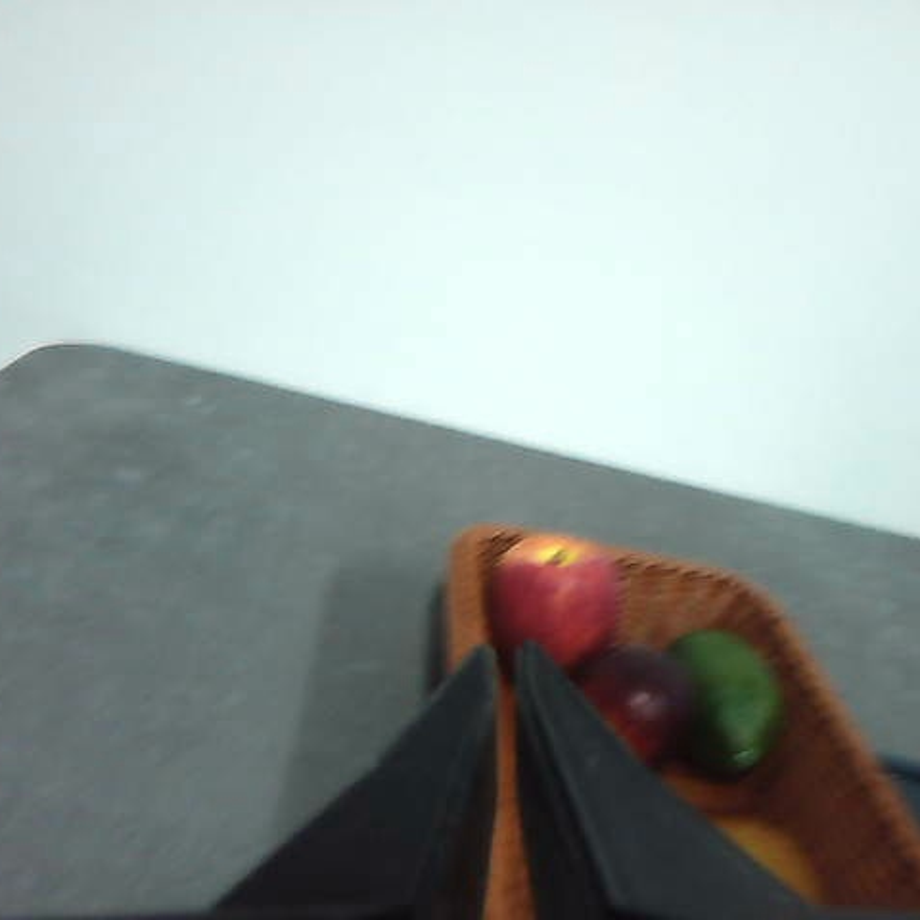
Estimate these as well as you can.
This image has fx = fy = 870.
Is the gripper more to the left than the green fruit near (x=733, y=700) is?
Yes.
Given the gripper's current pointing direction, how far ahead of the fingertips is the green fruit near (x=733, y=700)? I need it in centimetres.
24.2 cm.
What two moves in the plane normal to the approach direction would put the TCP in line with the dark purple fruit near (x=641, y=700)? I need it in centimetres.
Right: 5.8 cm and down: 16.2 cm.
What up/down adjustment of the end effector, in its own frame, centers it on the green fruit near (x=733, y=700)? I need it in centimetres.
Down: 18.0 cm.
